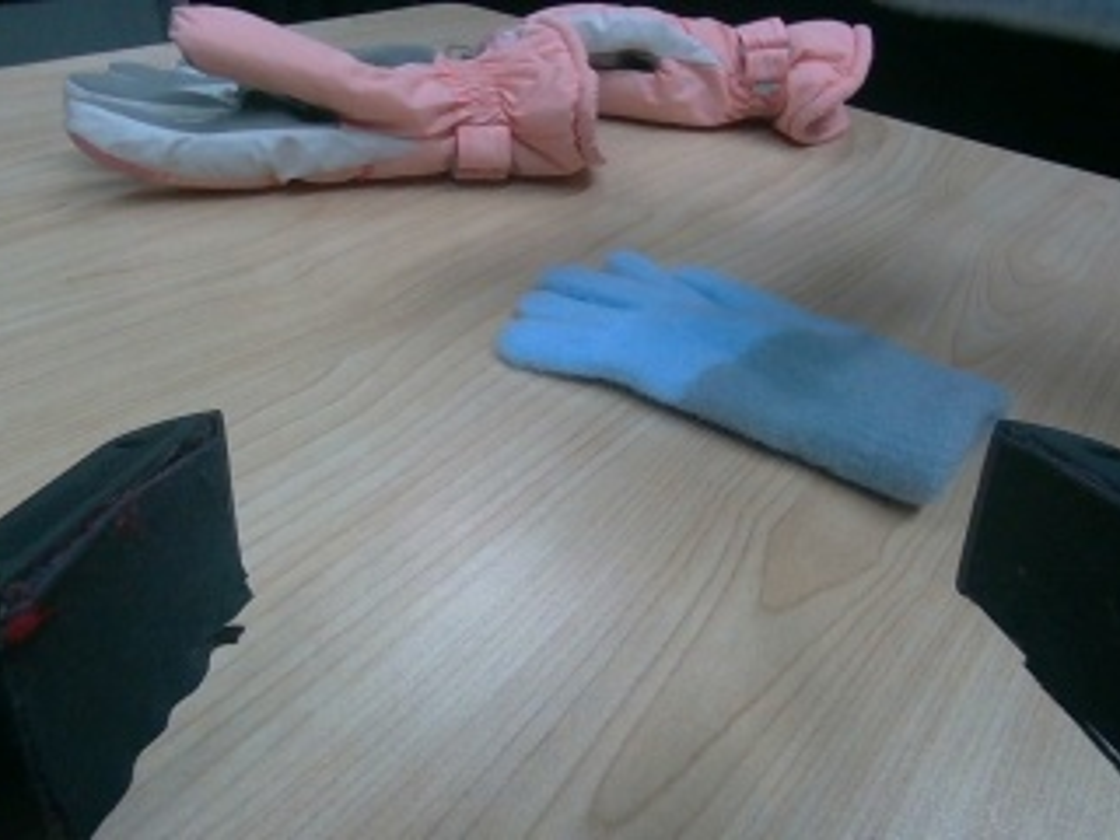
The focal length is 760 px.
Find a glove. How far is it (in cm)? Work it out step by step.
Position in the image: (673, 334)
Opposite edges: (535, 290), (970, 444)
Apparent size = √((970 - 535)² + (444 - 290)²) = 461 px
True size ≈ 12.9 cm
Distance = focal length · true size / apparent size = 760 · 12.9 / 461 = 21.3 cm
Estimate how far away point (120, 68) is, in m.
0.294
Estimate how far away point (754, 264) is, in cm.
28.0
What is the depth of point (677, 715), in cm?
13.8
